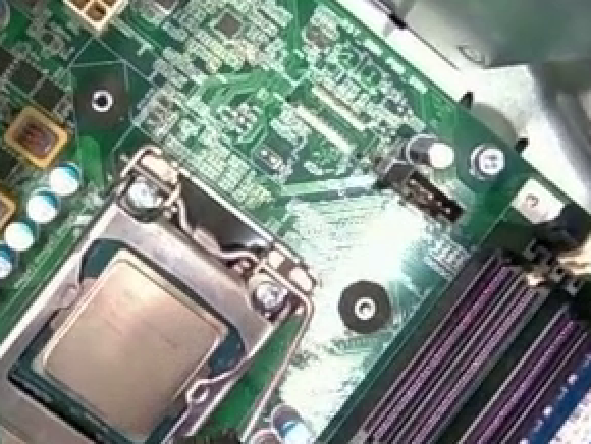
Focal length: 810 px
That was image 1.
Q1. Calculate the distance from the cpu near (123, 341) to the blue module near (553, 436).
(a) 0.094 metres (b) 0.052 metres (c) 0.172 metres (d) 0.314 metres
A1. a

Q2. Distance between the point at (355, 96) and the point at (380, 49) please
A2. 0.012 metres.

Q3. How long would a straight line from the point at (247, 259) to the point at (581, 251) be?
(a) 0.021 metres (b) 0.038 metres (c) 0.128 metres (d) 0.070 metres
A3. d

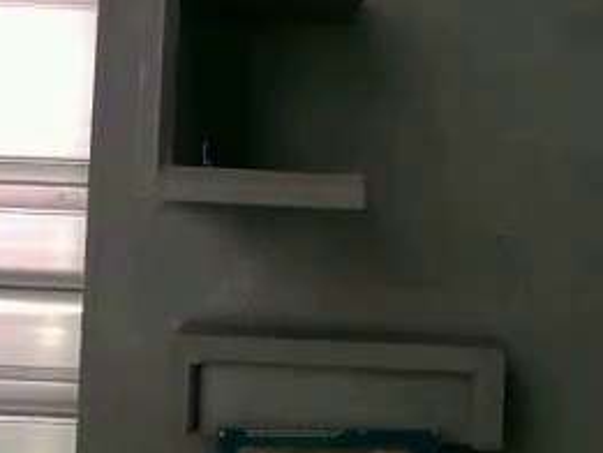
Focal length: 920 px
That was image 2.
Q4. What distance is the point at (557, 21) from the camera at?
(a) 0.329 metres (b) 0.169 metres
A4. b

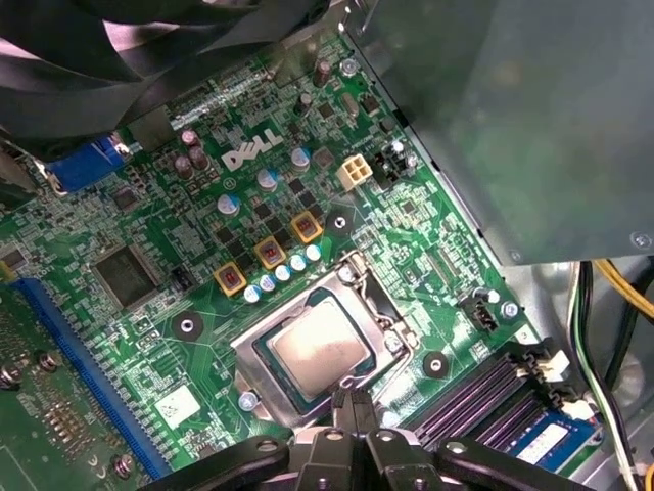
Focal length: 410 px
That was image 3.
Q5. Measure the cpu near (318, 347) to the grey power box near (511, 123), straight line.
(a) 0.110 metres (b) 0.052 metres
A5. a

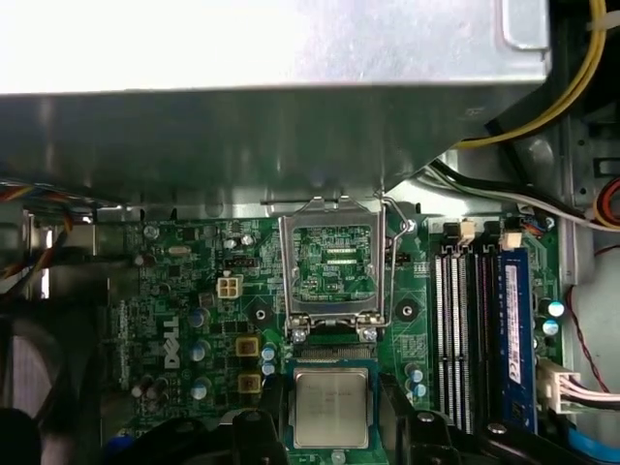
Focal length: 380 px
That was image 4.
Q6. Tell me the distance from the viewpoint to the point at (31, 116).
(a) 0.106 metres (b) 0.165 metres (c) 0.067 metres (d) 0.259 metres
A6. c

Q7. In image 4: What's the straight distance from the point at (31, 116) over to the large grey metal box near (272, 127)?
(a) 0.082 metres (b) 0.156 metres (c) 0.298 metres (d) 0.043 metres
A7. d

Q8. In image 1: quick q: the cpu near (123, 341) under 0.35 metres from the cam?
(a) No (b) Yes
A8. b

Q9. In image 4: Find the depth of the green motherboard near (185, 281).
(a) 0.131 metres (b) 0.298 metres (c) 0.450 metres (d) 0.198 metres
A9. d

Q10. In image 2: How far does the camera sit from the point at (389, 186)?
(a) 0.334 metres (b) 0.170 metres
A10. b

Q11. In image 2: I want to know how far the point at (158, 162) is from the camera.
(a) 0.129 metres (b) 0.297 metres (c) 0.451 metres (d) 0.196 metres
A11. a

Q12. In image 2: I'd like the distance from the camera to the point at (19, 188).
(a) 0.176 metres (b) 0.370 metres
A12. a

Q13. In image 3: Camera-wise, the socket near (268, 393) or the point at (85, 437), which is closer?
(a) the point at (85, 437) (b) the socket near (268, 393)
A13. a

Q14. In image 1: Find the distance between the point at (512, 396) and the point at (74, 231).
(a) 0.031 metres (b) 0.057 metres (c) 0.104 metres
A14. c

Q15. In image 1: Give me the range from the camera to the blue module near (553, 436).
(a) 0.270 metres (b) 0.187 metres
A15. b

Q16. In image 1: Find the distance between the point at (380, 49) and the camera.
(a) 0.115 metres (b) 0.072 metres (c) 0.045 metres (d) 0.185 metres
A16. d

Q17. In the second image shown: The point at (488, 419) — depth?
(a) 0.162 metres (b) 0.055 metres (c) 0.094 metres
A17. a

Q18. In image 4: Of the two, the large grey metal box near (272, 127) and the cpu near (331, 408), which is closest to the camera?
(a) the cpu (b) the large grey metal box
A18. b

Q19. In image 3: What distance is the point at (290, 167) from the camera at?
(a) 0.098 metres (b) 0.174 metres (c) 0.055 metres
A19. b

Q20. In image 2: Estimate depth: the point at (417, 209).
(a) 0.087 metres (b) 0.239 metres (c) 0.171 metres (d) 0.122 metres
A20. c

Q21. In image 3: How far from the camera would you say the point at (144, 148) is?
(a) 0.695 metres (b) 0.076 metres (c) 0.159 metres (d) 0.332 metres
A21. c

